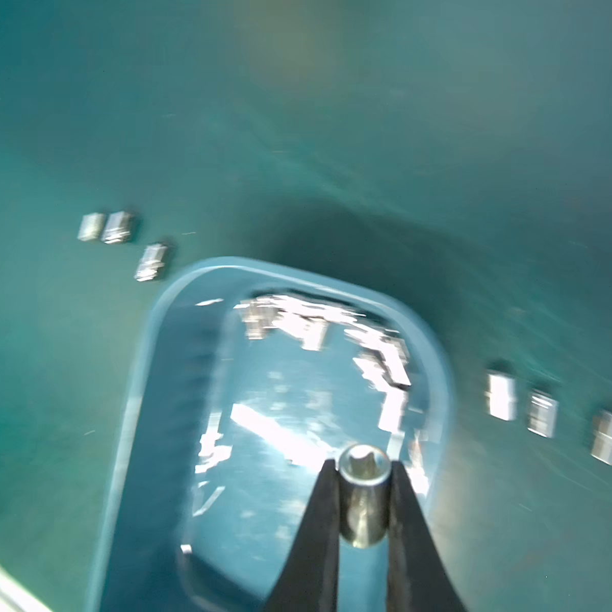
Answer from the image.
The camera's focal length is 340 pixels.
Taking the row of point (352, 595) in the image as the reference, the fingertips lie above it.
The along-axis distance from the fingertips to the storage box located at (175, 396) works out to 11.1 cm.
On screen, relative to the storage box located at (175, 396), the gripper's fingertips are lower.
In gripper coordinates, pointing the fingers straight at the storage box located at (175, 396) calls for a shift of 11.3 cm left and 6.7 cm down.
